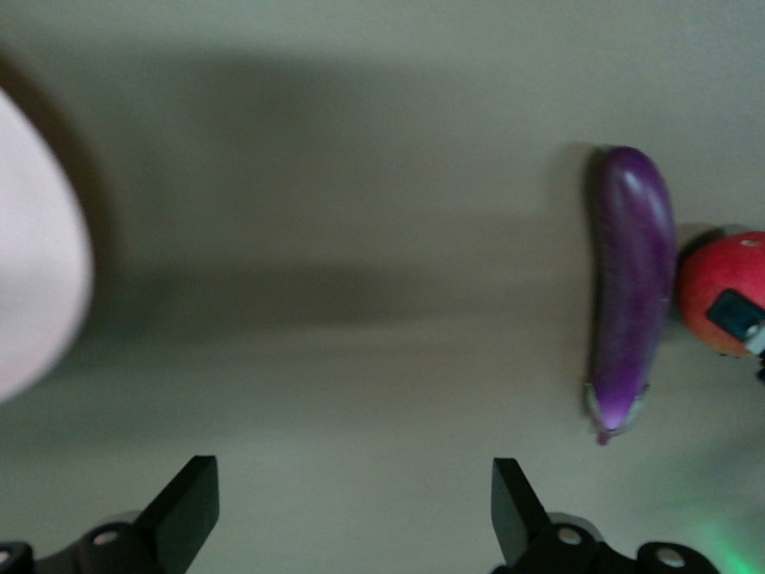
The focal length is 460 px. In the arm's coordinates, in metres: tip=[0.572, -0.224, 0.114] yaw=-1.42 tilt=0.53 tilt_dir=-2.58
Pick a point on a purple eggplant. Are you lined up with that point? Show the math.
Purple eggplant: at (636, 238)
Spot straight below the gripper: (317, 290)
Error right in the picture ~ 0.180 m
Error up in the picture ~ 0.023 m
Picture right, in the arm's axes = (cos(yaw), sin(yaw)) = (cos(-1.42), sin(-1.42)) = (0.150, -0.989)
Picture up, in the arm's axes = (-sin(yaw), cos(yaw)) = (0.989, 0.150)
Move = error right * picture right + error up * picture up = 0.180 * (0.150, -0.989) + 0.023 * (0.989, 0.150) = (0.050, -0.175) m
Target = tip + move = (0.572, -0.224) + (0.050, -0.175) = (0.622, -0.399) m
Length of the move = sqrt(0.050**2 + (-0.175)**2) = 0.182 m
Lined up (within 0.02 m)? 0.182 >= 0.02, so no
